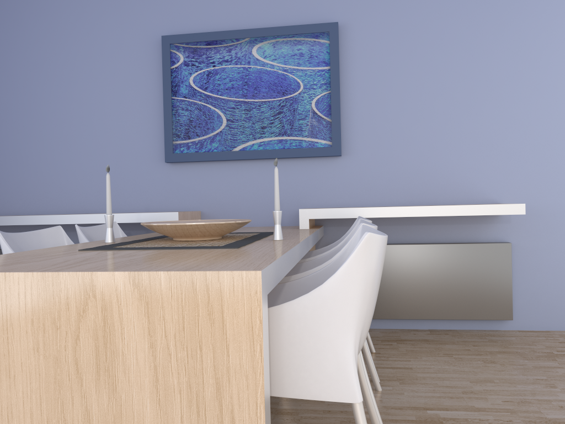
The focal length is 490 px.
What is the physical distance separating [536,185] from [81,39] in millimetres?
3384

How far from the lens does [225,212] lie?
3511mm

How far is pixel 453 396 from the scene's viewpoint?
7.10ft

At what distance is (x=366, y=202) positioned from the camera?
337 centimetres

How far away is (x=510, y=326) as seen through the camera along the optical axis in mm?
3247

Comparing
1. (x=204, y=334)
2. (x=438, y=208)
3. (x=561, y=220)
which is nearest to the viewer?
(x=204, y=334)

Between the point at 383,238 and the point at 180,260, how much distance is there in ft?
1.83

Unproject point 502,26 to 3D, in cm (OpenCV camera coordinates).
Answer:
(145, -122, 322)

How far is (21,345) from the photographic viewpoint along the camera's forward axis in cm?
118

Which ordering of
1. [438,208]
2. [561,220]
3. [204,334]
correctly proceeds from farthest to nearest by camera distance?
[561,220], [438,208], [204,334]

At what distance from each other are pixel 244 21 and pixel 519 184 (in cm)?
218

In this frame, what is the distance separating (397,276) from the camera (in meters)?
3.27

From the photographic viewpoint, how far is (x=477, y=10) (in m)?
3.24

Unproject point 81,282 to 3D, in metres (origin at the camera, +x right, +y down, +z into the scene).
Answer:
(-0.48, 0.17, 1.16)

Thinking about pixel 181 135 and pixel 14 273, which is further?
pixel 181 135

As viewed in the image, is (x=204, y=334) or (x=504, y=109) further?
(x=504, y=109)

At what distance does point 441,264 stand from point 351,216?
2.53ft

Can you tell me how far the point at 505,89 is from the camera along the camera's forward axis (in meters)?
3.23

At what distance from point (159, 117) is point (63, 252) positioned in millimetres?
2019

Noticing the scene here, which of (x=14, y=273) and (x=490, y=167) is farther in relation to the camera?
(x=490, y=167)

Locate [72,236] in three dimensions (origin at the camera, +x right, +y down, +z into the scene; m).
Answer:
(-1.58, 0.18, 3.68)

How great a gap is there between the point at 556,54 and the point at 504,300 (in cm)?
163

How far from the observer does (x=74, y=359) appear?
1.17m
